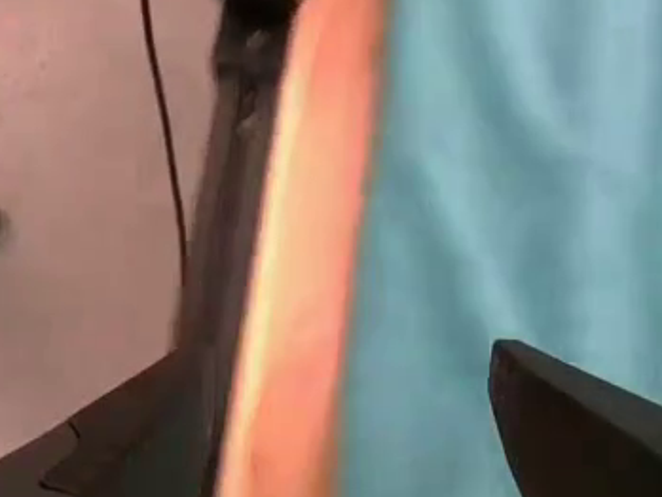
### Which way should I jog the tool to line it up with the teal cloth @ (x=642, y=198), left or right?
Going by the photo, right.

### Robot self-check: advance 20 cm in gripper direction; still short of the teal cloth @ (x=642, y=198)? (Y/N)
N

